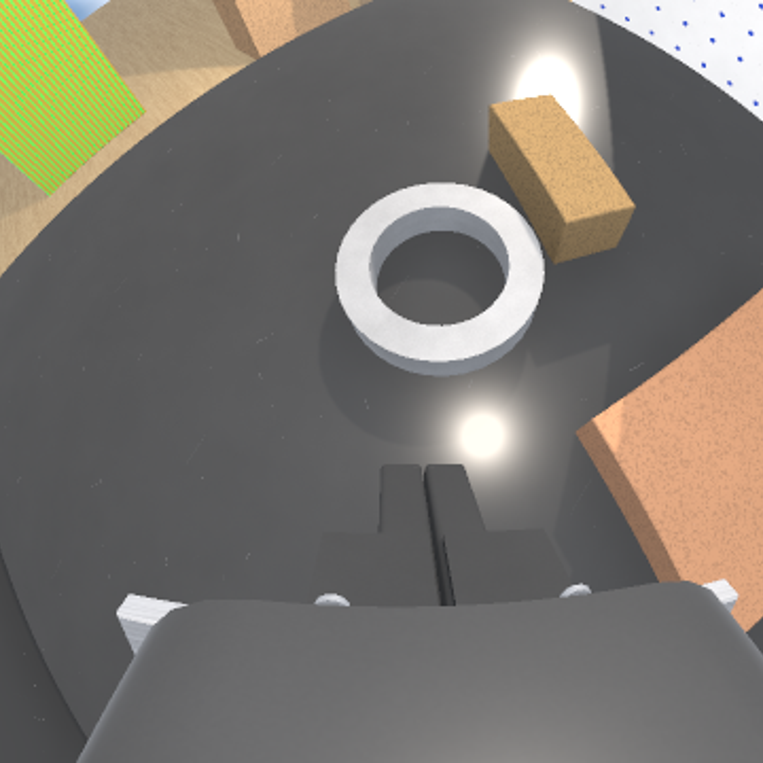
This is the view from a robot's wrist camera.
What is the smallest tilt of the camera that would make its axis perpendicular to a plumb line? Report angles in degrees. approx. 71 degrees
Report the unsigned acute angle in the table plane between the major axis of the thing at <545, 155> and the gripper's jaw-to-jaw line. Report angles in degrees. approx. 74 degrees
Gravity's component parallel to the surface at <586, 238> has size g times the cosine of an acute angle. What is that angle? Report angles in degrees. approx. 0 degrees
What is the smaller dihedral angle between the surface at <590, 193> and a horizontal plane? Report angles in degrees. approx. 0 degrees
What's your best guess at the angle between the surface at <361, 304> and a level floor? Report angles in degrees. approx. 0 degrees
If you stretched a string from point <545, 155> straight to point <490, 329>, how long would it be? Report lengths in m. approx. 0.11 m
